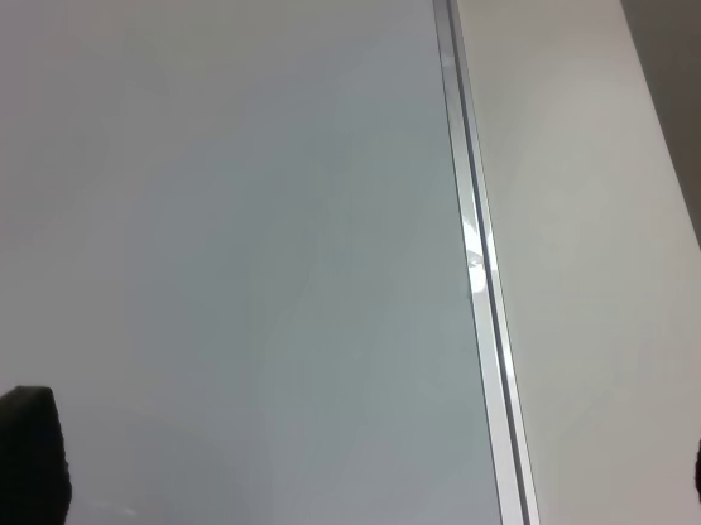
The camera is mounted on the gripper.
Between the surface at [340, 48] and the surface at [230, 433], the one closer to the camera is the surface at [230, 433].
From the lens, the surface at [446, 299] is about 42.8 centimetres away.
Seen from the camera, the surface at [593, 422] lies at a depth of 39.4 centimetres.
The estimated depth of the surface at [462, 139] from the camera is 49.2 centimetres.
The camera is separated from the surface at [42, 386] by 38.2 centimetres.
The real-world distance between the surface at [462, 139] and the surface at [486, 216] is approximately 6.1 centimetres.
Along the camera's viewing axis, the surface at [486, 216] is 46.1 centimetres out.
